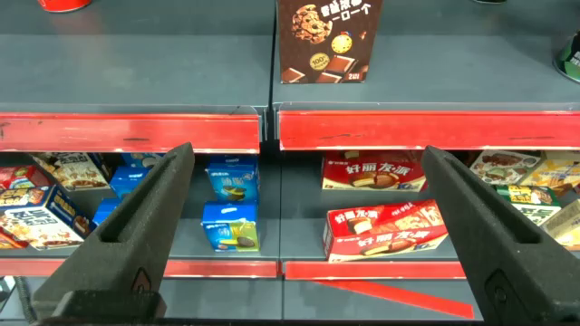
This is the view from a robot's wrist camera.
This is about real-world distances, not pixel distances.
the point at [119, 34] ↔ the point at [137, 223] distance: 0.414 metres
sensor-to-point at [554, 52] distance: 0.374 metres
the point at [500, 144] z distance from camera: 0.330 metres
the point at [137, 223] depth estimate: 0.082 metres
line length the point at [368, 23] to the point at [554, 52]: 0.267 metres
the point at [272, 161]/the point at [119, 34] closer to camera: the point at [119, 34]
